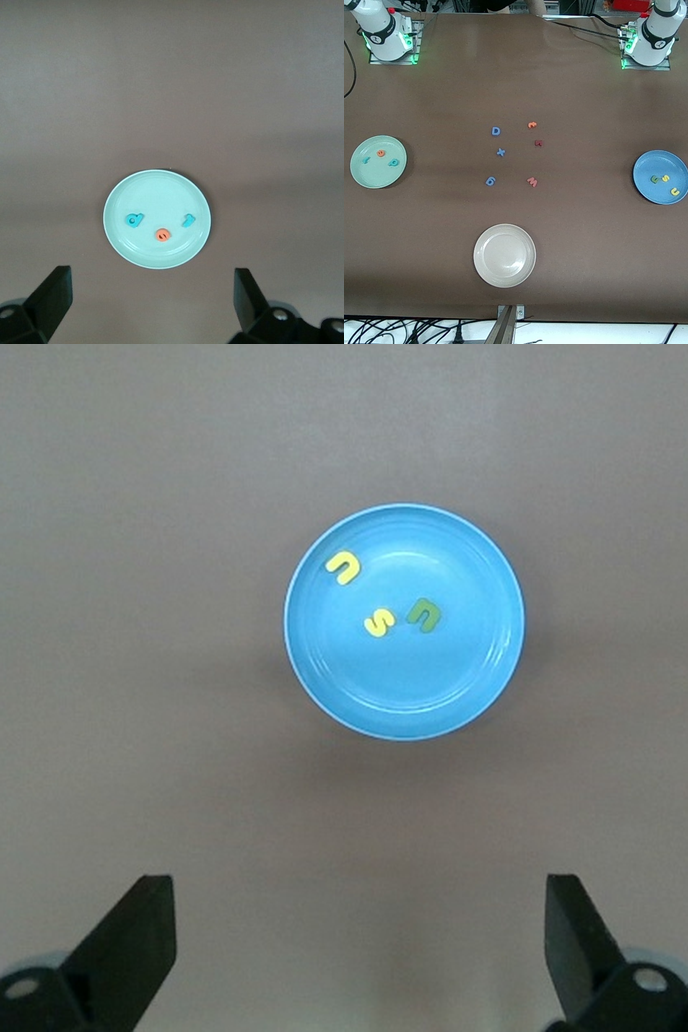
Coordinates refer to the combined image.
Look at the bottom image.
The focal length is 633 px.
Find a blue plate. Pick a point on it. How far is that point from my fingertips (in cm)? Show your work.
Where the fingertips would meet: at (361, 888), depth ≈ 16.4 cm
Blue plate: at (413, 703), depth ≈ 54.7 cm
Ahead = object depth - fingertip depth = 54.7 - 16.4 = 38.3 cm
Right of the fingertips ≈ 2.1 cm
Down from the fingertips ≈ -1.7 cm
Total distance = sqrt(ahead^2 + right^2 + down^2) = sqrt(38.3^2 + 2.1^2 + (-1.7)^2) = 38.4 cm
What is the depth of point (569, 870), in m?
0.59
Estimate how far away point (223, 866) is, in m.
0.59
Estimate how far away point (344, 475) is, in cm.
51.7
